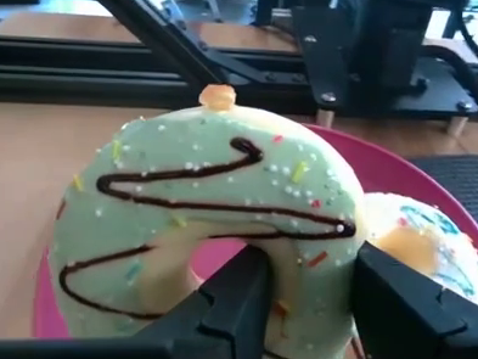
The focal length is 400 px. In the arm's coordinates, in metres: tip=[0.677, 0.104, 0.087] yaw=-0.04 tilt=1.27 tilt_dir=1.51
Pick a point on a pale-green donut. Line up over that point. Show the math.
Pale-green donut: at (207, 229)
Going straight down, the gripper lands at: (312, 254)
Gap right in the image ≈ -0.027 m
Gap up in the image ≈ -0.007 m, ignoring height (the point only appears above the landing spot because of the viewpoint)
Image right, in the arm's axes = (cos(yaw), sin(yaw)) = (cos(-0.04), sin(-0.04)) = (0.999, -0.040)
Image up, in the arm's axes = (-sin(yaw), cos(yaw)) = (0.040, 0.999)
Move = gap right × image right + gap up × image up = -0.027 × (0.999, -0.040) + (-0.007) × (0.040, 0.999) = (-0.027, -0.006) m
New position = tip + move = (0.677, 0.104) + (-0.027, -0.006) = (0.650, 0.098) m
Distance to move = √((-0.027)² + (-0.006)²) = 0.028 m
Lined up before the move (within 0.02 m)? 0.028 ≥ 0.02, so no
